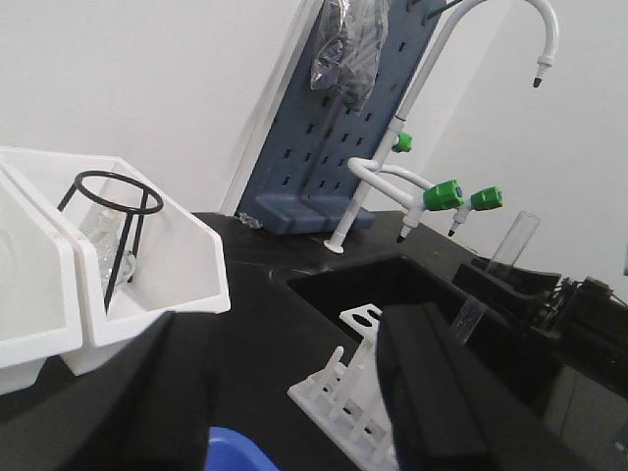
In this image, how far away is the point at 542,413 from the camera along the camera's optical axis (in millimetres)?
763

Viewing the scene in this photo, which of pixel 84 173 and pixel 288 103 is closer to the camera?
pixel 84 173

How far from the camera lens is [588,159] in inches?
50.48

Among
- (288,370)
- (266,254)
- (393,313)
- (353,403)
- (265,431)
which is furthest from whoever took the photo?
(266,254)

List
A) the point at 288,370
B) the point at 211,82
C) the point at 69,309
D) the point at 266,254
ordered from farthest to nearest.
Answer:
the point at 266,254, the point at 211,82, the point at 288,370, the point at 69,309

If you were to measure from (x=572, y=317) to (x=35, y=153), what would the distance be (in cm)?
50.9

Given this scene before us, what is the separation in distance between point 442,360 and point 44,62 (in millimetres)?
571

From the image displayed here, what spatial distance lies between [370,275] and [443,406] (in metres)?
0.938

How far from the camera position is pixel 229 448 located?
0.375 metres

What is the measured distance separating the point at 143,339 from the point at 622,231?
143.1 centimetres

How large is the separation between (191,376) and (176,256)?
449 mm

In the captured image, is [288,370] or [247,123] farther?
[247,123]

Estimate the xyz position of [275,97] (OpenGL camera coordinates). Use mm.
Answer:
(-45, 205, -827)

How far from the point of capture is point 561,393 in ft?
2.726

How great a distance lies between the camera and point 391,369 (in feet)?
0.318

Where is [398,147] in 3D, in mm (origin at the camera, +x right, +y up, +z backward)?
(185, 133, -923)

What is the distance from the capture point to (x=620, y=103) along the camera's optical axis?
4.064ft

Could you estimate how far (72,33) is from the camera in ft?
1.769

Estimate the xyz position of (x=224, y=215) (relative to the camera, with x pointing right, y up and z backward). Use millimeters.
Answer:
(-141, 4, -888)

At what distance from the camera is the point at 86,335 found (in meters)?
0.376

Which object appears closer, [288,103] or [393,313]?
[393,313]

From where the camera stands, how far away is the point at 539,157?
4.412 feet

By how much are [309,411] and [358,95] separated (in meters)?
0.570
